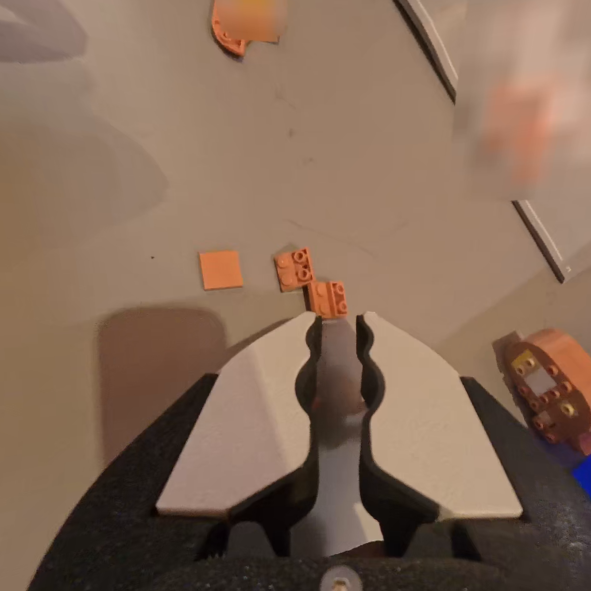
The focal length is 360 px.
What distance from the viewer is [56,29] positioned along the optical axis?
0.19 m

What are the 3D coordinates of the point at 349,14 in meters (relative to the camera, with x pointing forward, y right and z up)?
(0.211, 0.034, 0.145)

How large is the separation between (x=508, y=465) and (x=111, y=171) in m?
0.18

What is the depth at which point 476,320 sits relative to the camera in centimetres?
16.9

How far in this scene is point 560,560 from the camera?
0.05m

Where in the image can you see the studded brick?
(327,297)

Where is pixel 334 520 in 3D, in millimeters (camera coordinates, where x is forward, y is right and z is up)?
(138, 18, -97)

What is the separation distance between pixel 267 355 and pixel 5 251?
12.1 cm

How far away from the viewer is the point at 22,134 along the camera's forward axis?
173mm

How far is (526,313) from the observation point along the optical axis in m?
0.17

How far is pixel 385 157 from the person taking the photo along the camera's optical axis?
189mm

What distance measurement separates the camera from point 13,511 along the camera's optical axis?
0.433 ft

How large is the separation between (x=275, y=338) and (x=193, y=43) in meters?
0.16

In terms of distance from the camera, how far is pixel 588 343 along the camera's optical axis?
172 mm

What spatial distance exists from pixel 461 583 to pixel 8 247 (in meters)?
0.18
